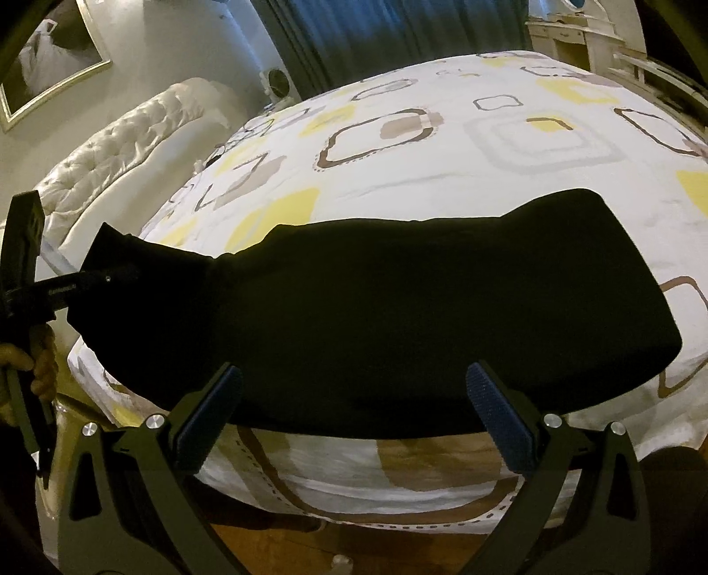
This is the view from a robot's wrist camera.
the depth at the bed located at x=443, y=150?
~36.0 cm
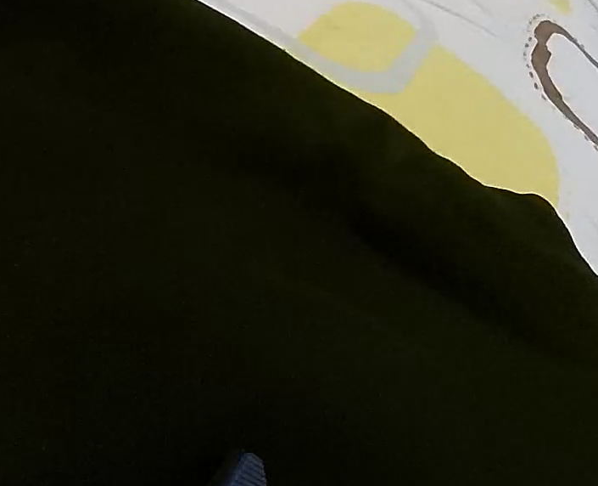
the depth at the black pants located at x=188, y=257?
~14.6 cm
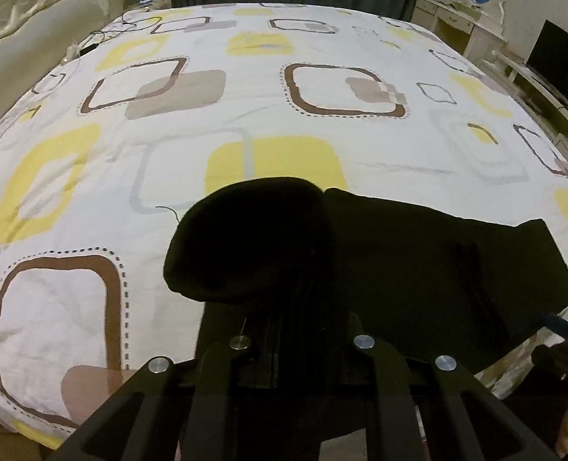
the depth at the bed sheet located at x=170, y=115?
~39.2 cm
